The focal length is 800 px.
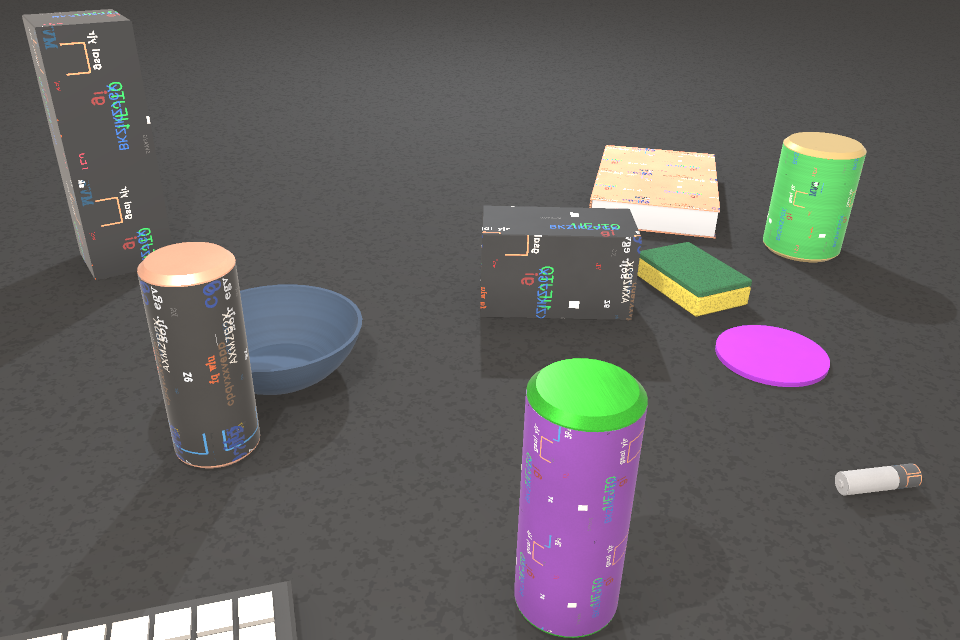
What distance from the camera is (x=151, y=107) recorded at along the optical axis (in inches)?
48.15

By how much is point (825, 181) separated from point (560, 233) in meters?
0.28

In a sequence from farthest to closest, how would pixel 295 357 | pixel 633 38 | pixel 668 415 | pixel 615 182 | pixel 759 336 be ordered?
pixel 633 38, pixel 615 182, pixel 759 336, pixel 295 357, pixel 668 415

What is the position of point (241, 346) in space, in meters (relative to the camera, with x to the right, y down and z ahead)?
(-0.142, 0.016, 0.478)

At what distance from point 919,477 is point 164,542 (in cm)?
44.7

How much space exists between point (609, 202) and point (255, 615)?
58.0cm

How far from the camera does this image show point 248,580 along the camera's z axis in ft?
1.39

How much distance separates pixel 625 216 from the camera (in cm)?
67.7

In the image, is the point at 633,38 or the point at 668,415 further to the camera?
the point at 633,38

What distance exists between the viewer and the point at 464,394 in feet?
1.89

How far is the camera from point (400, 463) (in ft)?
1.67

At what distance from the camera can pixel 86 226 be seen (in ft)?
2.28

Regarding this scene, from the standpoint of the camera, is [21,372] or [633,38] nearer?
[21,372]

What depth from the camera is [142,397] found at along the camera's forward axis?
0.57 metres

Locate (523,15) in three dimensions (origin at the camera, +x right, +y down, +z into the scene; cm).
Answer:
(11.1, -77.6, 205.0)

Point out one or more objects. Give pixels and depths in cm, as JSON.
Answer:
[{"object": "can", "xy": [201, 352], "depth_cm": 45.7}, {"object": "box", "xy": [101, 135], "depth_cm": 67.1}]

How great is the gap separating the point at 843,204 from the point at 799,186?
0.04m

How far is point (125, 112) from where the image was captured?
2.212ft
